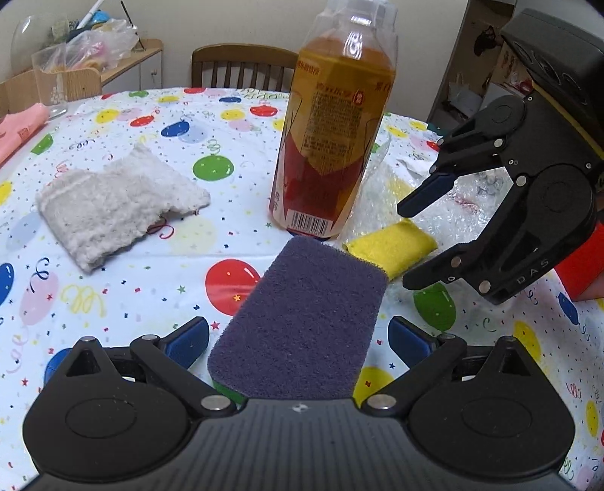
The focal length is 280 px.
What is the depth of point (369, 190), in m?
0.286
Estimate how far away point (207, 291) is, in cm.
17.0
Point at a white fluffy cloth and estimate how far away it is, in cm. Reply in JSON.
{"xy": [95, 213], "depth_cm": 17.2}
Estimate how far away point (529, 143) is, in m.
0.114
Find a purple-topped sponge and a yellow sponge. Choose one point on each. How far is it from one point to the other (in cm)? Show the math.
Purple-topped sponge: pixel (298, 338), depth: about 12.7 cm
Yellow sponge: pixel (395, 247), depth: about 20.2 cm
Offset across the image: about 8.3 cm
Depth offset = 20.2 - 12.7 = 7.5 cm
Straight-line distance = sqrt(offset across the image^2 + depth offset^2) = sqrt(8.3^2 + 7.5^2) = 11.2 cm
